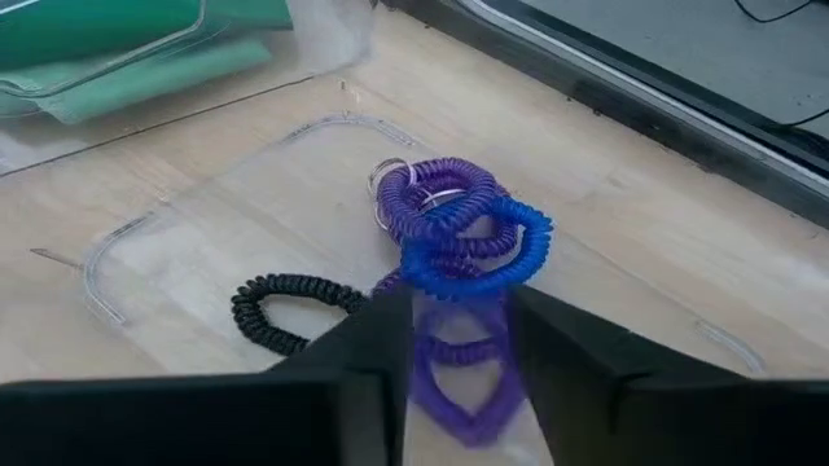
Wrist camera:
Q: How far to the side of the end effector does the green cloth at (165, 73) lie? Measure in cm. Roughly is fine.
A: Something like 14 centimetres to the left.
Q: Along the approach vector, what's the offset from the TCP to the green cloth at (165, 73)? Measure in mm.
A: The green cloth at (165, 73): 157 millimetres.
